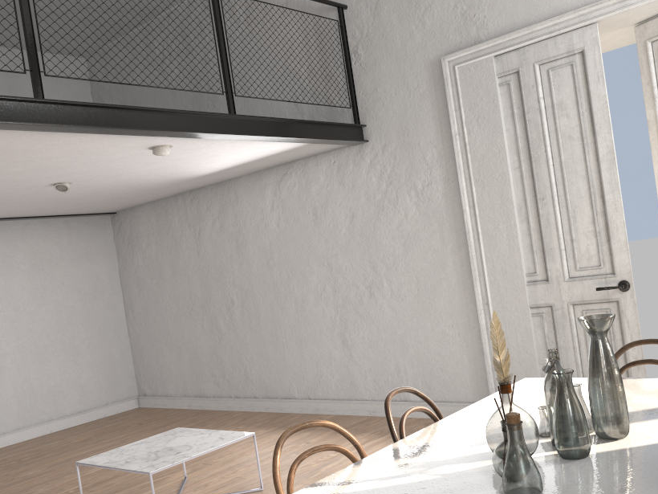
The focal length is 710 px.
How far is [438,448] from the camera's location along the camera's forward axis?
2369 millimetres

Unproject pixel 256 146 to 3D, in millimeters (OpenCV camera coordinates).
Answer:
(-585, -806, 5770)

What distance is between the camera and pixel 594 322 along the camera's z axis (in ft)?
7.15

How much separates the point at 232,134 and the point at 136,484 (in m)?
2.72

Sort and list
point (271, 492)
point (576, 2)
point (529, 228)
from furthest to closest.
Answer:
point (529, 228)
point (576, 2)
point (271, 492)

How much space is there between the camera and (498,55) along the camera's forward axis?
5.46 metres

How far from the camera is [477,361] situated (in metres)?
5.76

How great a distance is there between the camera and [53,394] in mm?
8120

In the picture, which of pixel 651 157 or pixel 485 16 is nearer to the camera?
pixel 485 16

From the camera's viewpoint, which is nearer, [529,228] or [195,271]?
[529,228]

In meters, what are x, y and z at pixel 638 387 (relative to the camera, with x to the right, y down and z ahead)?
(1.23, 0.56, 2.81)

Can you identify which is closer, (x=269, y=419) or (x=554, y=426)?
(x=554, y=426)

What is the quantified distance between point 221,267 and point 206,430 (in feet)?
9.47

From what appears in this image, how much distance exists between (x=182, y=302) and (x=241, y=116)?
358 cm

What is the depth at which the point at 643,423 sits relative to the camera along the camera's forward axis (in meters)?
2.31

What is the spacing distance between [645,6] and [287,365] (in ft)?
14.6

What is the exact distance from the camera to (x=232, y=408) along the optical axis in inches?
305

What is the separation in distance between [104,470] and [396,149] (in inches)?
144

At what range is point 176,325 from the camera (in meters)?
8.31

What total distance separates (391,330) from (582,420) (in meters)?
4.25

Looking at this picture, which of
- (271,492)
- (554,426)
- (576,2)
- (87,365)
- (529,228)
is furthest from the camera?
(87,365)

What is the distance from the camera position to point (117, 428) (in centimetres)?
770

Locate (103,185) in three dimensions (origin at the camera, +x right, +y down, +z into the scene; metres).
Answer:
(-2.08, -0.57, 6.57)
